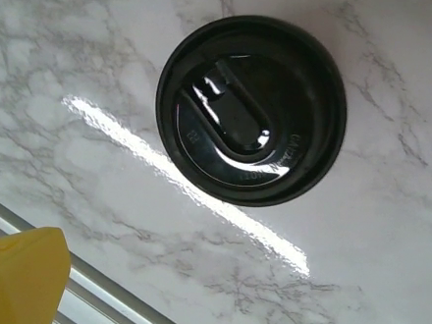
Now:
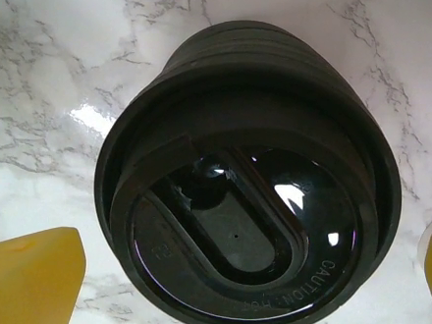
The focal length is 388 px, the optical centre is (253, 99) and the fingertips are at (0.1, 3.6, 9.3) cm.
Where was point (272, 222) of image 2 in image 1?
[256, 107]
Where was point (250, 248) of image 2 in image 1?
[244, 127]
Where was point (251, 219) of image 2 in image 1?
[244, 106]
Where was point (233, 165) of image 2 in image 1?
[228, 71]
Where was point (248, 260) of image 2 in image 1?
[244, 136]
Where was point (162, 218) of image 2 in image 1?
[192, 110]
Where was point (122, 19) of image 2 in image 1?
[179, 32]
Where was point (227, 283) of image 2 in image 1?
[232, 154]
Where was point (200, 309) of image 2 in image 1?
[220, 180]
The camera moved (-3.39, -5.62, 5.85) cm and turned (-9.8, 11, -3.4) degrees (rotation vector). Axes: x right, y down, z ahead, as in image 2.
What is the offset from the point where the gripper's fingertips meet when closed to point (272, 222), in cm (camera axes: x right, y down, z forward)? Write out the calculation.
Match in image 1: (256, 107)
Lens distortion: small
Without the rotation = (256, 107) rotated by (9.8, -11, 3.4) degrees = (182, 37)
Disparity in y = 37 - 222 = -185 px
Pixels from centre = 37 - 99 = -62 px
Depth = (focal length * move down - pixels from centre * move ahead) / disparity = (388 * (-5.62) - (-62) * 5.85) / (-185) = (-2180.56 - (-362.7)) / (-185) = -1817.86 / (-185) = 9.8 cm
Right of the camera = (x - centre x) * depth / focal length = (272 - 253) * 9.8 / 388 = 0.5 cm
Down from the camera = (y - centre y) * depth / focal length = (222 - 99) * 9.8 / 388 = 3.1 cm
Offset = (right, down, depth) - fingertips = (0.5, 3.1, 9.8) - (0.1, 3.6, 9.3) = (0.4, -0.5, 0.5) cm
Would closing now pinch that exact spot? maybe
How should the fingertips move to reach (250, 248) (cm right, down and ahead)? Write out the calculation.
Match in image 1: (244, 127)
Lens distortion: small
Without the rotation = (244, 127) rotated by (9.8, -11, 3.4) degrees = (168, 57)
Disparity in y = 57 - 248 = -191 px
Pixels from centre = 57 - 99 = -42 px
Depth = (focal length * move down - pixels from centre * move ahead) / disparity = (388 * (-5.62) - (-42) * 5.85) / (-191) = (-2180.56 - (-245.7)) / (-191) = -1934.86 / (-191) = 10.1 cm
Right of the camera = (x - centre x) * depth / focal length = (250 - 253) * 10.1 / 388 = -0.1 cm
Down from the camera = (y - centre y) * depth / focal length = (248 - 99) * 10.1 / 388 = 3.9 cm
Offset = (right, down, depth) - fingertips = (-0.1, 3.9, 10.1) - (0.1, 3.6, 9.3) = (-0.2, 0.3, 0.8) cm
Would closing now pinch that exact spot? maybe
